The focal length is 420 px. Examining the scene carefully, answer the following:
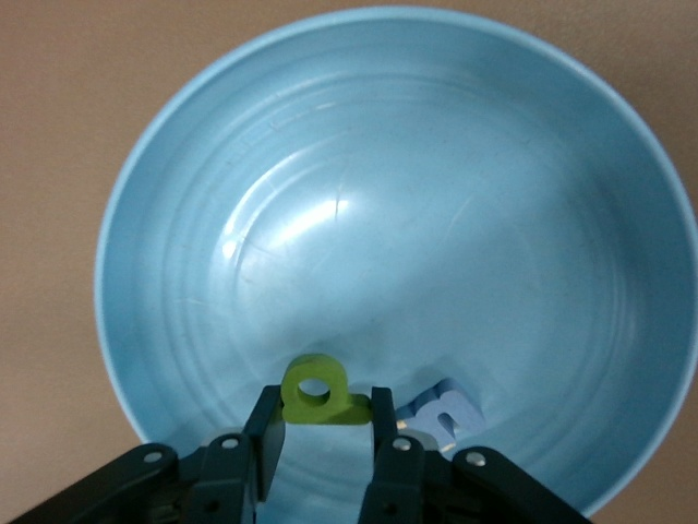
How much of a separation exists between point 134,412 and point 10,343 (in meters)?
0.079

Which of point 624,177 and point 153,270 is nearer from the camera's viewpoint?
point 624,177

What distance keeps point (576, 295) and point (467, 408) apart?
0.189 feet

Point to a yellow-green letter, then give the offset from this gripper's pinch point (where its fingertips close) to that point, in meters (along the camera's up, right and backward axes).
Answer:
(317, 393), offset (0.012, -0.003, -0.004)

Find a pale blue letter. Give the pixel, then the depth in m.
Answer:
(445,414), 0.166 m

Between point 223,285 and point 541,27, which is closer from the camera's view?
point 541,27

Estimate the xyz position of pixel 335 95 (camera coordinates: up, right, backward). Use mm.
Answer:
(56, -6, -138)

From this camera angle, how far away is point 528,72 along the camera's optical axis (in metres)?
0.120

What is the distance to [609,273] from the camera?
0.468 feet

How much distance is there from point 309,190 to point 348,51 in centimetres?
4.7

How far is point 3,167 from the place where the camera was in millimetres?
164

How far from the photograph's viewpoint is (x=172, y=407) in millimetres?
166

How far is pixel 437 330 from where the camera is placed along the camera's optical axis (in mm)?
160

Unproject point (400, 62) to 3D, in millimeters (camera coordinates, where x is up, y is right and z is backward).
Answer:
(62, 15, -129)

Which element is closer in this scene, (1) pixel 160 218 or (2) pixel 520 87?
(2) pixel 520 87

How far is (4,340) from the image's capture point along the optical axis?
185 millimetres

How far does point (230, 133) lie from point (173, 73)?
3.3 centimetres

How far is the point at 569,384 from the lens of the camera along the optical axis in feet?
0.518

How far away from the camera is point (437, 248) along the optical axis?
0.152 meters
